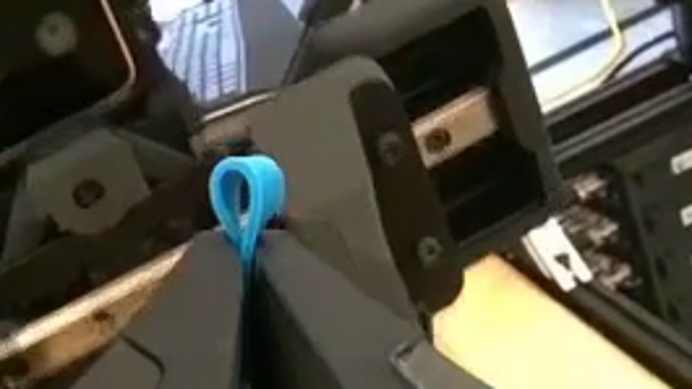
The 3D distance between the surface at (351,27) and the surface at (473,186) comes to 1.9 in.
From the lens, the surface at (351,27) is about 7.0 in away.
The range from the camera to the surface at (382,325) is 3.2 in.
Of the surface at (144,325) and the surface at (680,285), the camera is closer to the surface at (144,325).
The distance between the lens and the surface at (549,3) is 128.4 in.
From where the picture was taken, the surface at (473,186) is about 8.0 in away.
